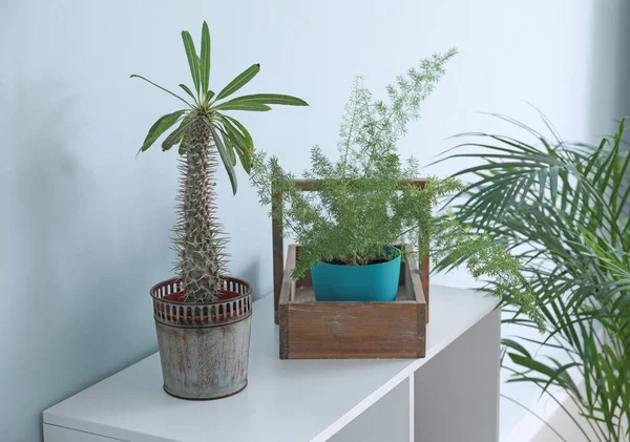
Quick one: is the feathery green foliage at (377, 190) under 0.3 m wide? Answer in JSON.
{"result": false}
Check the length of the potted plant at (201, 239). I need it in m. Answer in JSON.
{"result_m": 0.6}
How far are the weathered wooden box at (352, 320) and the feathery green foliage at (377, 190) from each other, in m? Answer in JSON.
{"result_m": 0.2}
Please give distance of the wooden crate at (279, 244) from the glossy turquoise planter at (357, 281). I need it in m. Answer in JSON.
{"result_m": 0.2}
